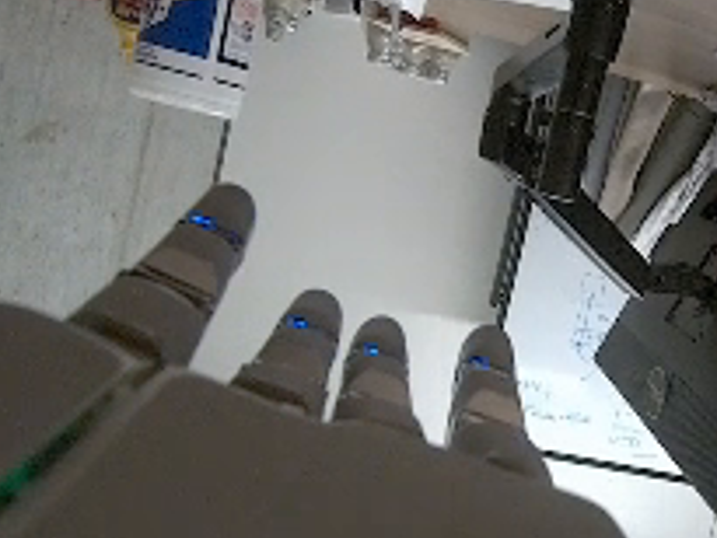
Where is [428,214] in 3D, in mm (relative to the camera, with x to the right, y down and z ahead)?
(210, -145, 2217)

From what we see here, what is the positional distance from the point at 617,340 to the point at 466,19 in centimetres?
51.9

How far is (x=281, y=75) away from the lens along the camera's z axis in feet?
7.196

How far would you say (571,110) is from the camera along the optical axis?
0.581 m

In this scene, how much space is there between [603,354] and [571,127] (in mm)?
674

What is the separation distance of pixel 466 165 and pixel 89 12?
1248 mm

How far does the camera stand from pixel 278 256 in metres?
2.302

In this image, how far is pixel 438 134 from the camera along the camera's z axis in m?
2.170

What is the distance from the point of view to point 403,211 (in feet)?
7.301

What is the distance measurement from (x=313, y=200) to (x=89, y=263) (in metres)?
0.951

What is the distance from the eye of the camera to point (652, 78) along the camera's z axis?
123.7 centimetres

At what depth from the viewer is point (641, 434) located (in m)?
2.115

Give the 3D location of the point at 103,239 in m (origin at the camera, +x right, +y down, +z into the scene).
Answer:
(-0.404, -0.049, 1.424)

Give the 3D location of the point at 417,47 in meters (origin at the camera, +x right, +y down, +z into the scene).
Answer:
(0.121, -0.396, 1.489)

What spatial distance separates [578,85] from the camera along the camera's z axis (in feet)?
1.896

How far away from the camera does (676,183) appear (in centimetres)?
150.5
